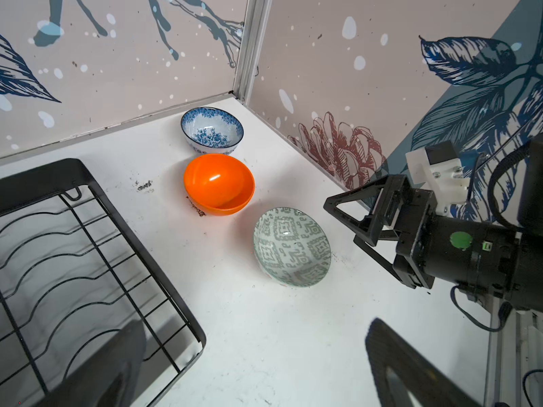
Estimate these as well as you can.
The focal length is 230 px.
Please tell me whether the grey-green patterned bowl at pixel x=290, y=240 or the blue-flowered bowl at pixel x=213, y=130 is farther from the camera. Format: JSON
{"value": "blue-flowered bowl"}
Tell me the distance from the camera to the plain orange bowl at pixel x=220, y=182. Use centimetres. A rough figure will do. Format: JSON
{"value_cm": 40}
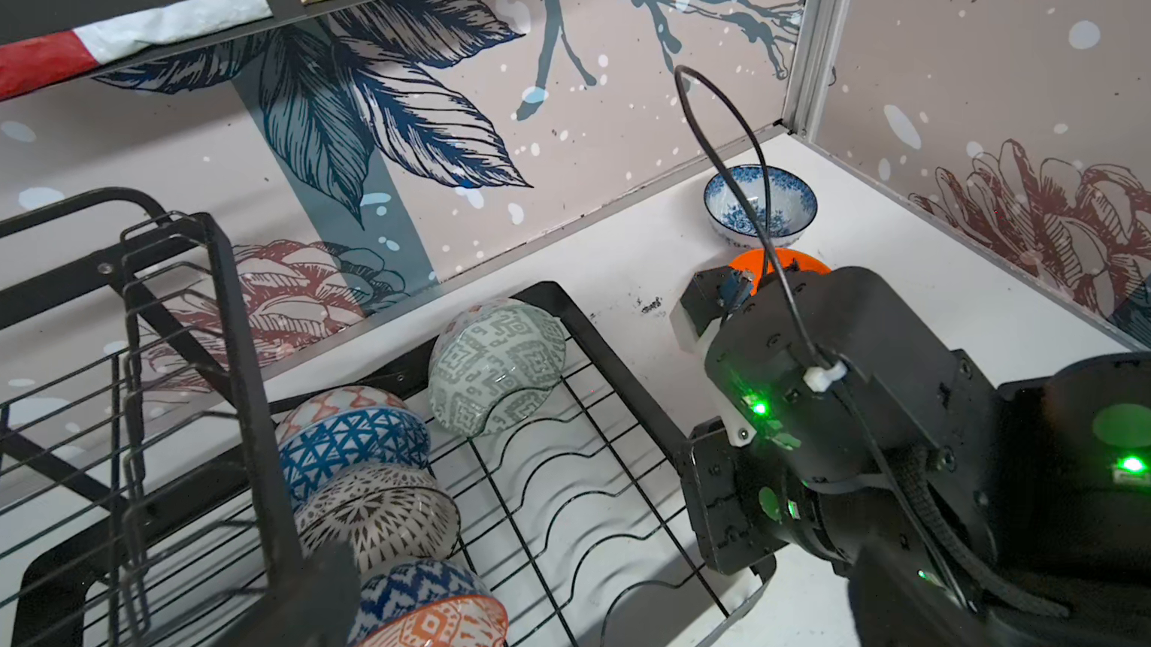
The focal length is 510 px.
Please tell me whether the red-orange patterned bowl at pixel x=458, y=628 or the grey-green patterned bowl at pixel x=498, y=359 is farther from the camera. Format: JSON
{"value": "grey-green patterned bowl"}
